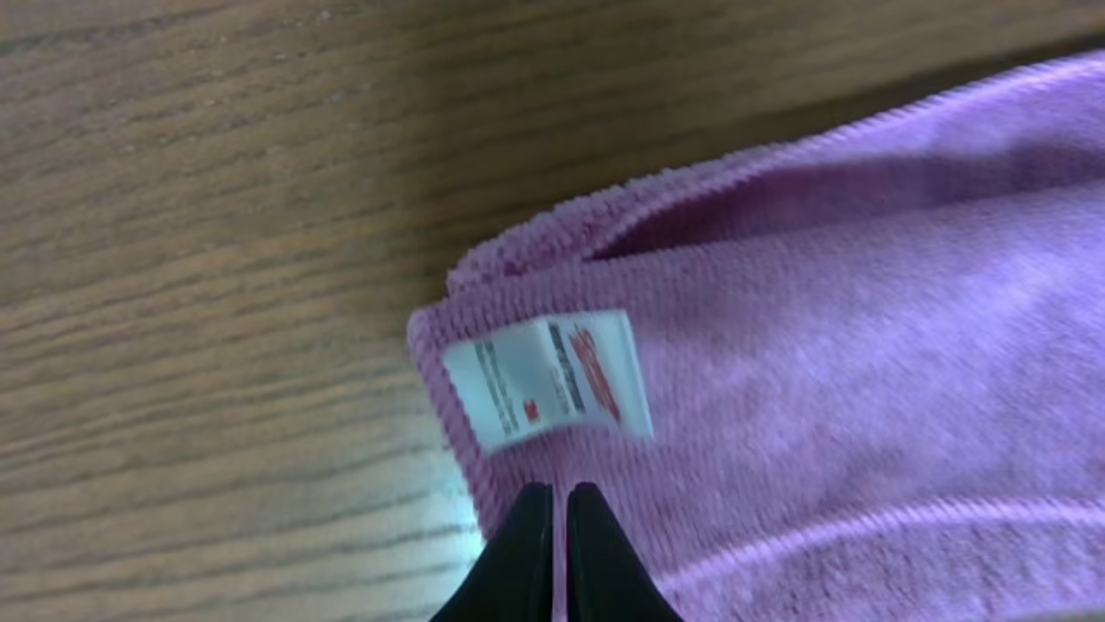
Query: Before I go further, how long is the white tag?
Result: 1.5 inches.
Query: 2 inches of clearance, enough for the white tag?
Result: Yep.
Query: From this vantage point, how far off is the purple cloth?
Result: 4.5 inches.
